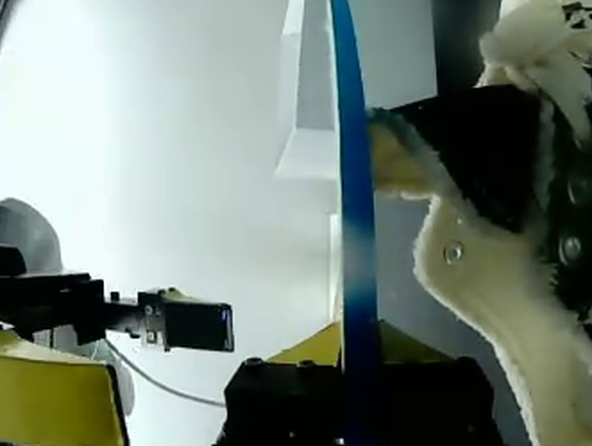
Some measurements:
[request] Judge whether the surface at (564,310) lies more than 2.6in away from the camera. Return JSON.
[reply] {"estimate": true}
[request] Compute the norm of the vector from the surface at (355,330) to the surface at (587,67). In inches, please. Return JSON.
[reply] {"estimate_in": 4.7}
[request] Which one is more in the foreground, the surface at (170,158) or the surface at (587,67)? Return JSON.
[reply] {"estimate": "surface at (587,67)"}
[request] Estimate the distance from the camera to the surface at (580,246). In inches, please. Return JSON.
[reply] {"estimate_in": 3.4}
